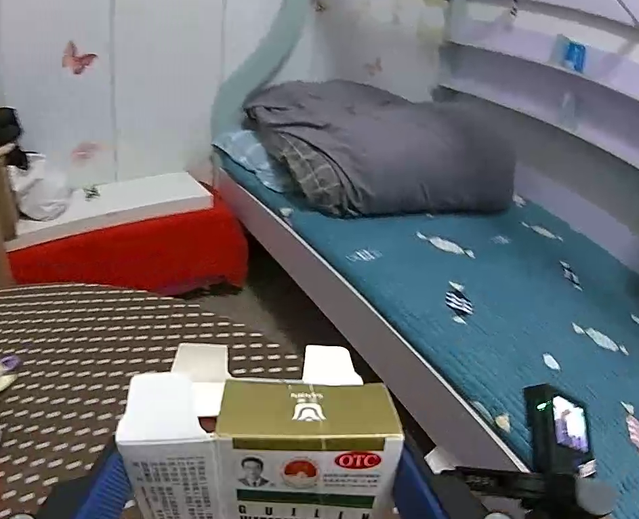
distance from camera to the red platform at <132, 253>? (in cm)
121.6 cm.

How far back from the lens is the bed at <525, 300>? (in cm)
96.1 cm.

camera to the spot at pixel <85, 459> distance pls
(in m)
0.183 m.

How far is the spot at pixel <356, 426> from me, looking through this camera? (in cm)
10.0 cm.

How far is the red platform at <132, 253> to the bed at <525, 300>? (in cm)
113.9 cm.

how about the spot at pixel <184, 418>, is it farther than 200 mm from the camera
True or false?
False.

